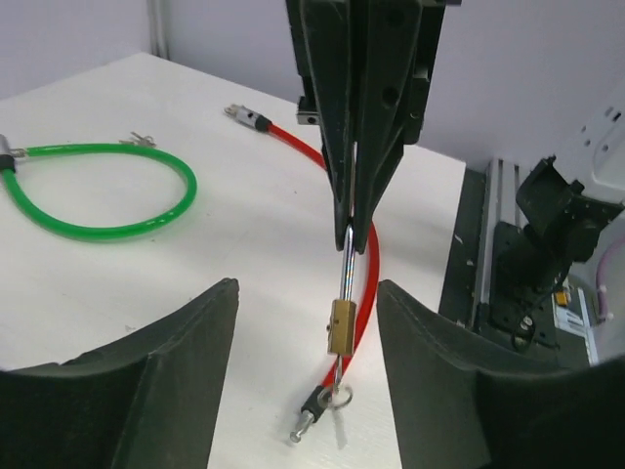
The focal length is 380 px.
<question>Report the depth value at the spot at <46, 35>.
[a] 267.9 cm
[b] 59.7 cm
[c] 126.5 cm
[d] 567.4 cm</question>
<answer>[b] 59.7 cm</answer>
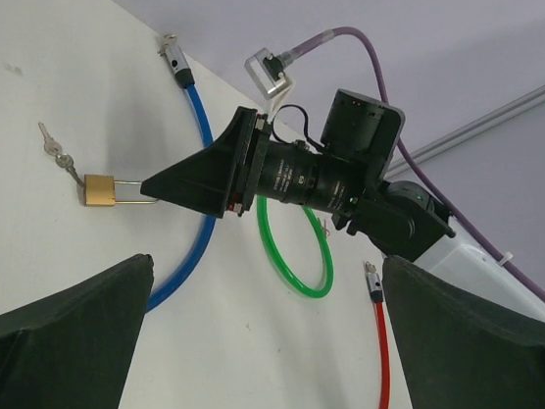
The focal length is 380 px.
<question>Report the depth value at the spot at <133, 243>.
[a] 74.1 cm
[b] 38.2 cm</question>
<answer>[b] 38.2 cm</answer>
